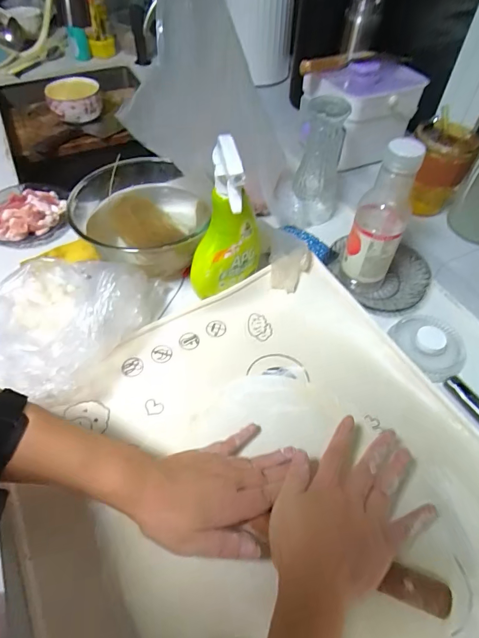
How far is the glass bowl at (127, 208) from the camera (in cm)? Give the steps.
Edge pixels: (67, 217), (210, 217)
Actual span ≈ 20.5 cm
Apparent span = 210 − 67 = 143 px
Focal length ≈ 380 px
Depth = focal length × actual span ÷ apparent span = 380 × 20.5 ÷ 143 = 54.5 cm
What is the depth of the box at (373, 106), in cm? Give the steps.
Edge pixels: (302, 82), (428, 82)
Actual span ≈ 21.5 cm
Apparent span = 428 − 302 = 126 px
Depth = focal length × actual span ÷ apparent span = 380 × 21.5 ÷ 126 = 64.8 cm
